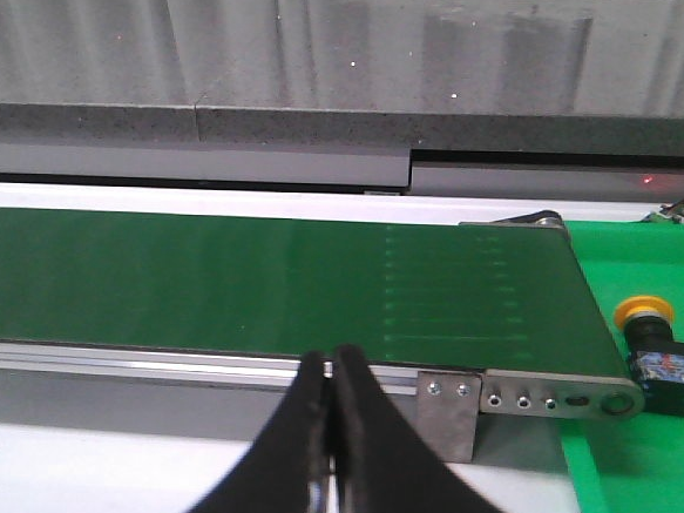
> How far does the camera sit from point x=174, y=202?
61.2 cm
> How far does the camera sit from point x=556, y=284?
37.2 cm
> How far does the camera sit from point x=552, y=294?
36.4 cm
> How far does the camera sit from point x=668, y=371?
36.3 cm
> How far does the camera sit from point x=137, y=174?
63.7 cm
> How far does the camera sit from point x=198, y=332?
33.4 cm
